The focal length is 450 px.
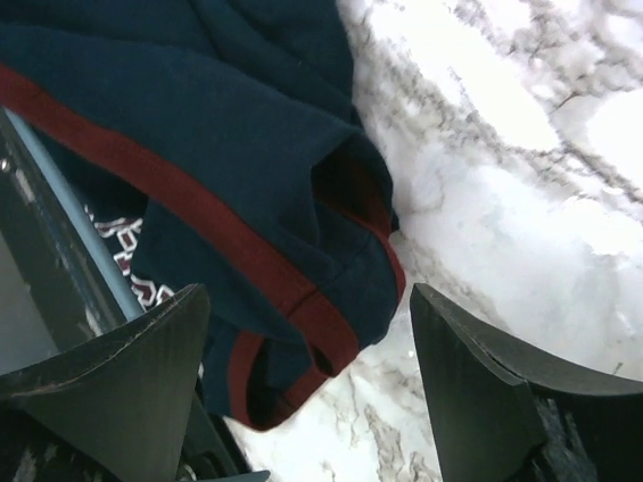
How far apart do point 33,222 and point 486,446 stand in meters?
0.456

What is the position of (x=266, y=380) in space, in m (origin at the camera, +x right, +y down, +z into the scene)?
(-0.037, 0.093, 0.301)

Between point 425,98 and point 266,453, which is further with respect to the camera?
point 266,453

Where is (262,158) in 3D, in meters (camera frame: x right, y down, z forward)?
(-0.026, -0.037, 0.198)

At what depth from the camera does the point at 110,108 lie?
192mm

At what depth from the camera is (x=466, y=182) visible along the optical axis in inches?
10.30

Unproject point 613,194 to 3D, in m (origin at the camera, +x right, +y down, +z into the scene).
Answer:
(0.155, -0.024, 0.232)

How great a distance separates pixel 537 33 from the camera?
0.784 feet

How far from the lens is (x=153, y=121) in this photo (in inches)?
7.66

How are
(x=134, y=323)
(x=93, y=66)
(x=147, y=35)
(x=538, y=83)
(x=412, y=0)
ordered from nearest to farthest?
1. (x=134, y=323)
2. (x=93, y=66)
3. (x=147, y=35)
4. (x=538, y=83)
5. (x=412, y=0)

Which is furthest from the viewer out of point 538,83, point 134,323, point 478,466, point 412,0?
point 412,0

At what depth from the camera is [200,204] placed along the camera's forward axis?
0.195m

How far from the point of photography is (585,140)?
23.5 cm

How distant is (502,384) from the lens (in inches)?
2.81

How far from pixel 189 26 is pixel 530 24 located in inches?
7.23

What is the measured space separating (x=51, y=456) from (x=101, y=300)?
0.363m

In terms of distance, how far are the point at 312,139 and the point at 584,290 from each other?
170mm

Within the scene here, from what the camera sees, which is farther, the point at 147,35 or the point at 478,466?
the point at 147,35

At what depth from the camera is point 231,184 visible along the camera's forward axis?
0.195 metres

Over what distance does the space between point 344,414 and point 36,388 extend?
0.865 feet

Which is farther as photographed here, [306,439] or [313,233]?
[306,439]

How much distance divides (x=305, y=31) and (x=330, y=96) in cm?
3.7

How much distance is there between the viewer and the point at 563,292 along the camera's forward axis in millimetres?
246
